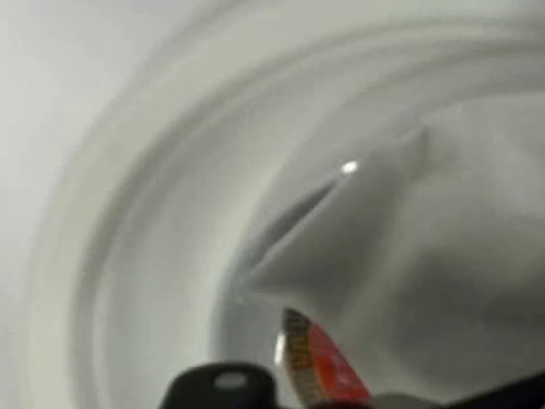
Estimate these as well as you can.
Prompt: quick q: the surface at (363, 31) farther from cam than the surface at (1, 367)? Return a boolean.
Response: False

Prompt: Estimate how far from the lens the surface at (118, 158) is.
Response: Approximately 6.7 inches

Prompt: Is distance camera to the surface at (395, 322) smaller than 3 inches? Return a boolean.
Response: False

